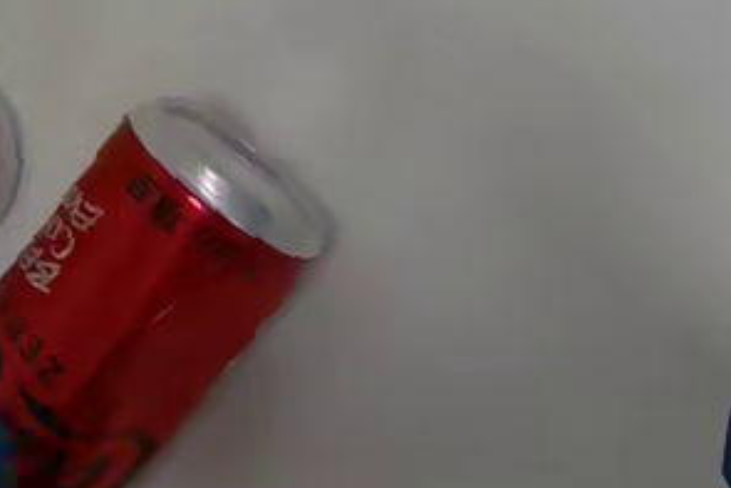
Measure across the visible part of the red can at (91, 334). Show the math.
True size ~ 4.9 cm
Endpoints: (11, 268), (186, 413)
Size in pixels = sqrt((186 - 11)**2 + (413 - 268)**2) = 227 px
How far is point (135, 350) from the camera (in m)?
0.196
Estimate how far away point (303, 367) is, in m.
0.231
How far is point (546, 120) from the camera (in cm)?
21.8
